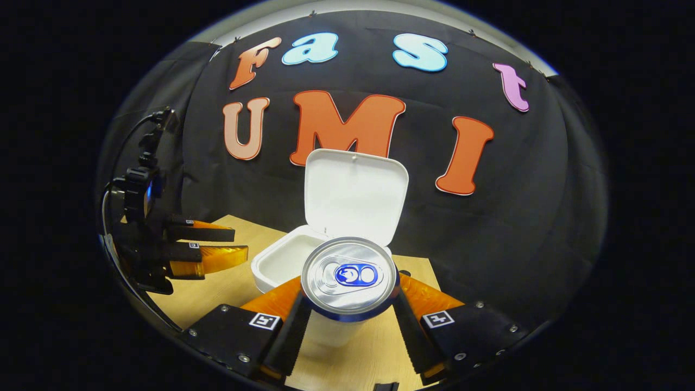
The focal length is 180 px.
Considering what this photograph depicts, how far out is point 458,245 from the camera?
1.910 ft

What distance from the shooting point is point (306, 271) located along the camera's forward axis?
0.380ft

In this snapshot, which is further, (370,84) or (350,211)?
(370,84)

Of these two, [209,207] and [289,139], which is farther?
[209,207]

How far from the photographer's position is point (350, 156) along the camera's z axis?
255 mm

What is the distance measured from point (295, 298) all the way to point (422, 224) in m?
0.57

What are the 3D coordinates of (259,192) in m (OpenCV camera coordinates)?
(-0.364, -0.097, 0.696)

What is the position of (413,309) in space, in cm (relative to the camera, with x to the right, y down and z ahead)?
(3.9, 6.3, 8.3)

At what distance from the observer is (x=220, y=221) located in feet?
2.61

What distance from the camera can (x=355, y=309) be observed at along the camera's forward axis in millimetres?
98

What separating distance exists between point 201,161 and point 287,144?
0.61 metres

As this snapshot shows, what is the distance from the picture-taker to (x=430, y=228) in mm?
586

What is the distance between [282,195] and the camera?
66.5 centimetres

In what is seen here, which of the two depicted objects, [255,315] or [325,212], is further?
[325,212]

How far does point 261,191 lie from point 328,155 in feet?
1.75

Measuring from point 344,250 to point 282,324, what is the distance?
7.1cm

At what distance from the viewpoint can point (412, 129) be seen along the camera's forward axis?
0.43 meters
